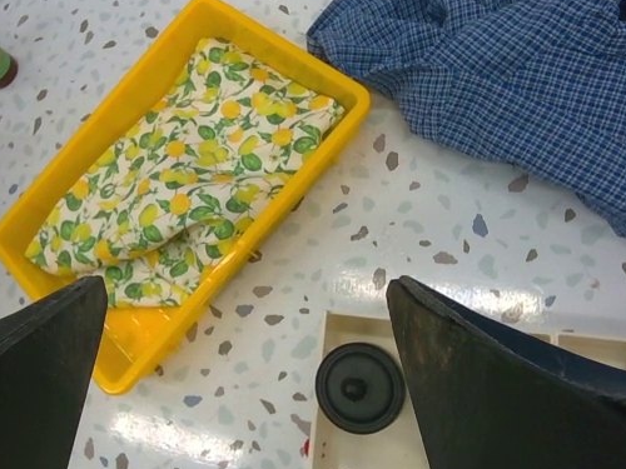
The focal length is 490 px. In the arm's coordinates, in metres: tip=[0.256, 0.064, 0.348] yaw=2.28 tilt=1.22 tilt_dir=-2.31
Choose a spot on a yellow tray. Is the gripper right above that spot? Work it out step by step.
Yellow tray: at (140, 335)
Where the gripper would land: (345, 342)
Error right in the picture ≈ -0.226 m
Error up in the picture ≈ 0.020 m
Picture right, in the arm's axes = (cos(yaw), sin(yaw)) = (cos(2.28), sin(2.28)) = (-0.651, 0.759)
Picture up, in the arm's axes = (-sin(yaw), cos(yaw)) = (-0.759, -0.651)
Move = error right · picture right + error up · picture up = -0.226 · (-0.651, 0.759) + 0.020 · (-0.759, -0.651) = (0.132, -0.185) m
Target = tip + move = (0.256, 0.064) + (0.132, -0.185) = (0.388, -0.121) m
Length of the move = √(0.132² + (-0.185)²) = 0.227 m
Lined up (within 0.02 m)? 0.227 ≥ 0.02, so no
